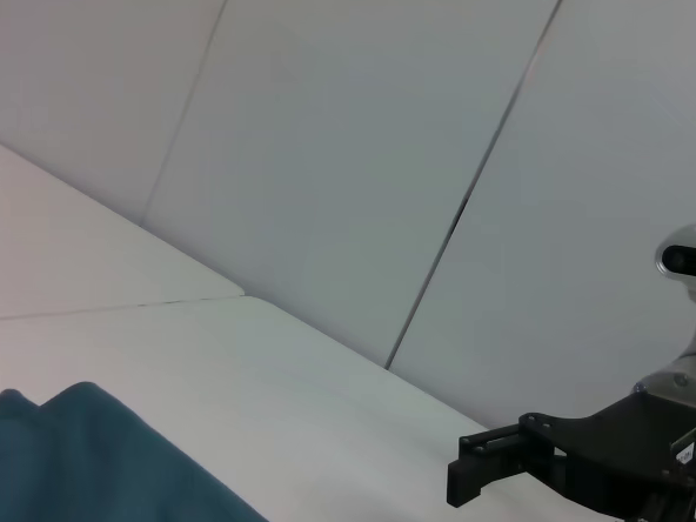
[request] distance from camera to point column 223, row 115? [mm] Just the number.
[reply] 899
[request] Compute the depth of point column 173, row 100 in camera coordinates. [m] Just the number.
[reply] 0.923
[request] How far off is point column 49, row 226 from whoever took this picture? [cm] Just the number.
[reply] 76.8
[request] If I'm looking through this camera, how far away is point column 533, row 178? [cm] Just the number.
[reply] 78.3
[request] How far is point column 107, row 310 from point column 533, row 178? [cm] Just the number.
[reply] 46.0
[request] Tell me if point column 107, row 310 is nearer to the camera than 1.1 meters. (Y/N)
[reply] Y
